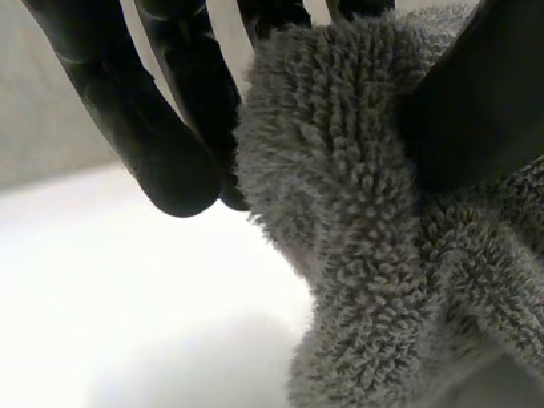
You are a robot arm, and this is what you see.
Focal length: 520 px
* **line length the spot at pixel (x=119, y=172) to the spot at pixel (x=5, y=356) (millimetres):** 361
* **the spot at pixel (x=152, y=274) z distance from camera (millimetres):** 383
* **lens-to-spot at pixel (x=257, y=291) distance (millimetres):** 336
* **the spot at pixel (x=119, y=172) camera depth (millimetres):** 657
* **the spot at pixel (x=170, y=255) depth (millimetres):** 405
